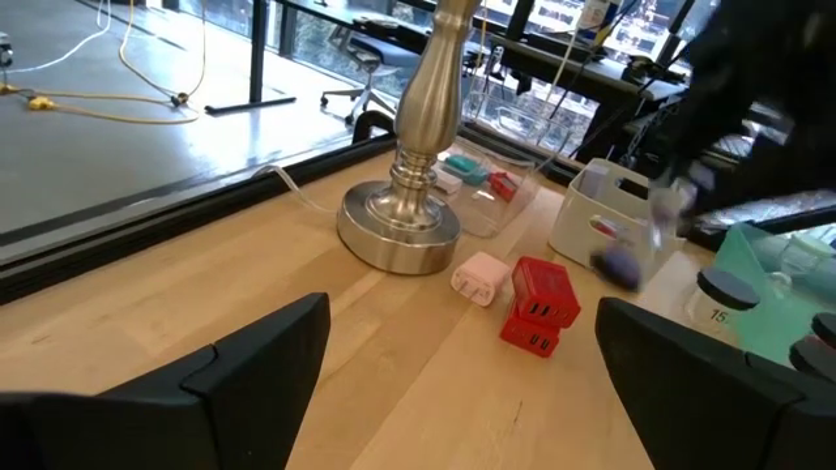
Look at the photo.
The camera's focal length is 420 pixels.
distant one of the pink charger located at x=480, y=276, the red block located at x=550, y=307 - The pink charger
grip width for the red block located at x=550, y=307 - 2 in
